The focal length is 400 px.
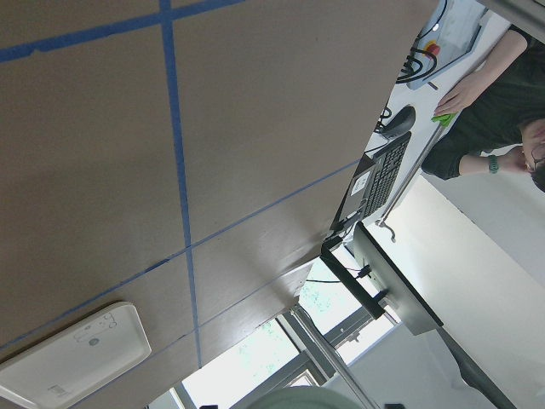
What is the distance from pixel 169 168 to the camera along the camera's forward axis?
0.467 metres

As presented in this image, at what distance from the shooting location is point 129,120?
15.01 inches

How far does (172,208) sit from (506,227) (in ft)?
7.303

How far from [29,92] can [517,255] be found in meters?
2.428

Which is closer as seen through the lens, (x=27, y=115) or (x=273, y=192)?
(x=27, y=115)

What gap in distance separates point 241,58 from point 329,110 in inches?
8.56

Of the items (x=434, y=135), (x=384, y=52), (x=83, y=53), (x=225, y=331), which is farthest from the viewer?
(x=434, y=135)

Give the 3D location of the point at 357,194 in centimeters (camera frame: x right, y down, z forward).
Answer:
(23.4, -3.2, 109.4)

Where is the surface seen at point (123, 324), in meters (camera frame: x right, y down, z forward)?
(-0.259, 0.206, 0.688)

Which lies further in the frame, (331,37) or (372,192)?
(372,192)

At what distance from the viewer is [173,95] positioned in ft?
1.284

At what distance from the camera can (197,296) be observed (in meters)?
0.812

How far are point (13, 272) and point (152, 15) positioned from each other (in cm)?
31.7

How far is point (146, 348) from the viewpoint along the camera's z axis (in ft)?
2.714

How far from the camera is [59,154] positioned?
0.361m

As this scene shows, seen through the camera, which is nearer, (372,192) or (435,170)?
(372,192)

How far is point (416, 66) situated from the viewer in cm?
84.0

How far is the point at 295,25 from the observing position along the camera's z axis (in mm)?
424

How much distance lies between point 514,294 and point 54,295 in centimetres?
242.7

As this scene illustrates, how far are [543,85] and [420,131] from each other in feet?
1.192

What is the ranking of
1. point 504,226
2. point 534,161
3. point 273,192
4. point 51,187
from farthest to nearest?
1. point 504,226
2. point 534,161
3. point 273,192
4. point 51,187

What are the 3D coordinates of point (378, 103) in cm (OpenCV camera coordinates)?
(18.1, -17.5, 67.4)

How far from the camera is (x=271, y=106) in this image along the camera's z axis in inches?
19.65
